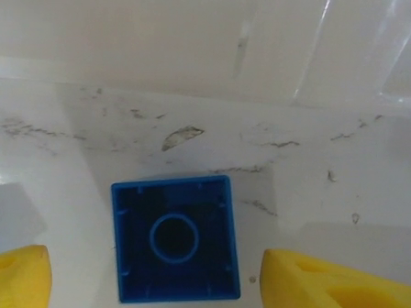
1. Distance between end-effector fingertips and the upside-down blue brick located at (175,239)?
1 cm
